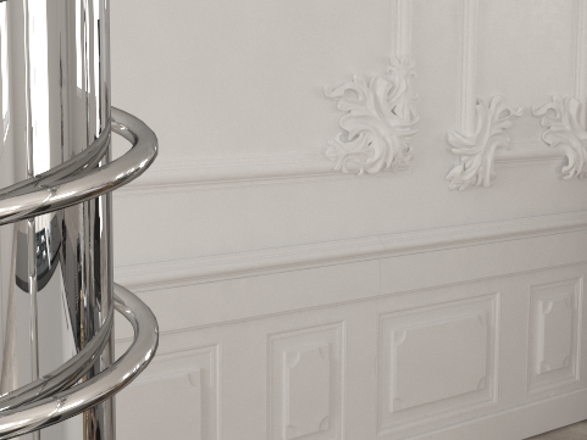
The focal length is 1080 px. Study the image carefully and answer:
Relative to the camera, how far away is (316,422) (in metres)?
3.27

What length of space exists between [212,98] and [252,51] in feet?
0.60

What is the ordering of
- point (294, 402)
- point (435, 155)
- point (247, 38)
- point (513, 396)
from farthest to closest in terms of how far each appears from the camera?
1. point (513, 396)
2. point (435, 155)
3. point (294, 402)
4. point (247, 38)

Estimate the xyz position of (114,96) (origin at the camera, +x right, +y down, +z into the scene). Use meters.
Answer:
(-0.46, -0.31, 2.75)

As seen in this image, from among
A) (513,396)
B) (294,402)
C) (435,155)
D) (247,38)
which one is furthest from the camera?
(513,396)

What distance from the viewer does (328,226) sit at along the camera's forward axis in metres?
3.24

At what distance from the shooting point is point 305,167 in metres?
3.12

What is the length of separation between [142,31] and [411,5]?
94 cm

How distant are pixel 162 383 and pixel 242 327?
0.95 ft

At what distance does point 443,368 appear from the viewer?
11.8ft

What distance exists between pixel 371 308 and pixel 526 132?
2.95 feet

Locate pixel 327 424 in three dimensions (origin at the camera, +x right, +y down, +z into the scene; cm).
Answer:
(11, 63, 331)

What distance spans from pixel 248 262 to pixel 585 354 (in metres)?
1.67

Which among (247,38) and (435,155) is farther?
(435,155)

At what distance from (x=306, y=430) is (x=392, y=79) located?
1102mm

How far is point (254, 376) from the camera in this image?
123 inches

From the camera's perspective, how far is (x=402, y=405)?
11.5ft

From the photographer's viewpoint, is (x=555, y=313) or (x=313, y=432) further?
(x=555, y=313)

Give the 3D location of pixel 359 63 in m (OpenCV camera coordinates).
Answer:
(0.20, -0.47, 3.24)

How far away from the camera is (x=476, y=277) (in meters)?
3.63

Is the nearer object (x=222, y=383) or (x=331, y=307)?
(x=222, y=383)

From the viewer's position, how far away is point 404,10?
3.30 m

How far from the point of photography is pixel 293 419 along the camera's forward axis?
3.21 meters
